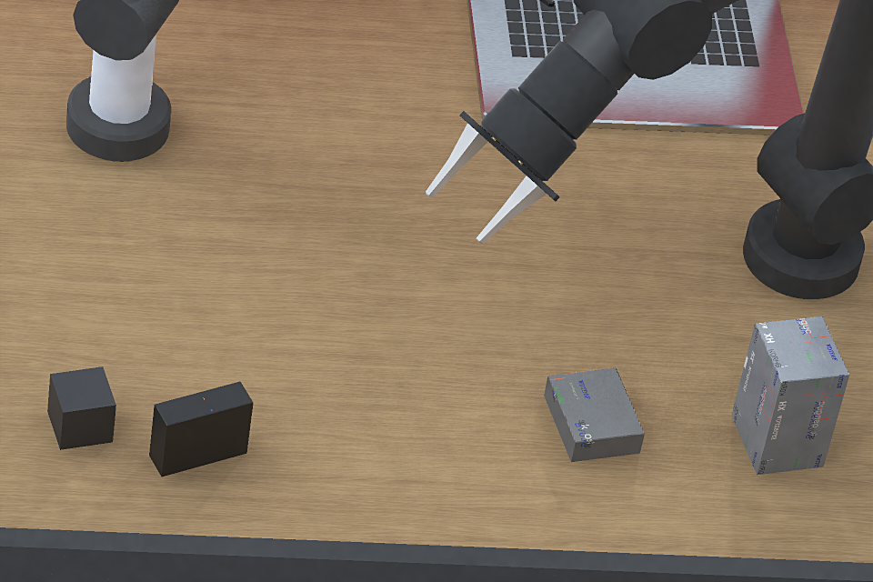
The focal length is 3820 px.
> I'd like the distance from the camera to the box near [594, 415]. Use m. Tell me briefly.
That's 3.59 m.
> Could you estimate how far the surface at [755, 352] is from the camera, in m? Tell me briefly.
It's about 3.57 m away.
> Find the distance between the block near [81, 407] and the camera. Use m. Tell me briefly.
Depth: 3.49 m.
> Compute the norm of the vector from the box near [594, 415] to the block near [81, 407]. Use m. Tell me briefly.
Close to 0.48 m.
> How much farther than the surface at [176, 448] is the surface at [500, 6] from the camera, in m? Tell me briefly.
Roughly 0.54 m farther from the camera.
> How far apart are the surface at [163, 157] and the surface at [176, 448] in real space, point to point, in m? Tell me briefly.
Roughly 0.43 m in a straight line.
> How far back from the lens is the surface at [163, 157], in m? Tell me briefly.
Estimated at 3.81 m.
> Estimate the camera's range to the surface at [749, 253]. Use m. Tell me briefly.
3.79 m, roughly.
